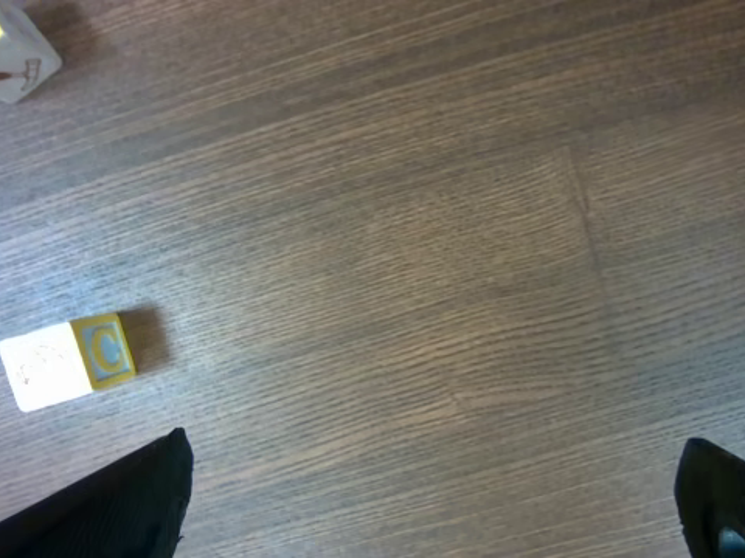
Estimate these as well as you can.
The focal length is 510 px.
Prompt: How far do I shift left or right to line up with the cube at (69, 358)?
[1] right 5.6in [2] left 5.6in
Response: [2]

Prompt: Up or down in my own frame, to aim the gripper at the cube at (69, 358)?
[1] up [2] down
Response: [2]

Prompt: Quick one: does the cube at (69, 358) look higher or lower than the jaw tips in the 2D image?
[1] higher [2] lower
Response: [1]

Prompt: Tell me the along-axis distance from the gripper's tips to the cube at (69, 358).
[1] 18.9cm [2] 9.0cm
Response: [2]

